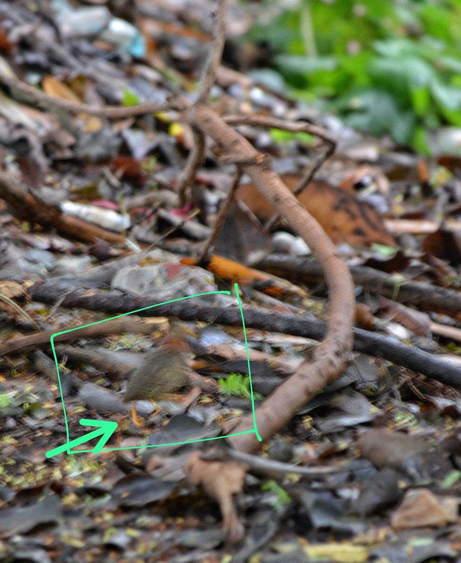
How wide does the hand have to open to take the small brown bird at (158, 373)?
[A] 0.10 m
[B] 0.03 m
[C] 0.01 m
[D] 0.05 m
D
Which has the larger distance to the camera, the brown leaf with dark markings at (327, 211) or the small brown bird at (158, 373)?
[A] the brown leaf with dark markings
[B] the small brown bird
A
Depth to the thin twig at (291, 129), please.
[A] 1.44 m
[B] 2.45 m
A
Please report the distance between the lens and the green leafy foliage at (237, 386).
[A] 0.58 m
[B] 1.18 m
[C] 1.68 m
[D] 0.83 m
B
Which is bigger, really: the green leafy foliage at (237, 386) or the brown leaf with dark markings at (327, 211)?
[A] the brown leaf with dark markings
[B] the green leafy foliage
A
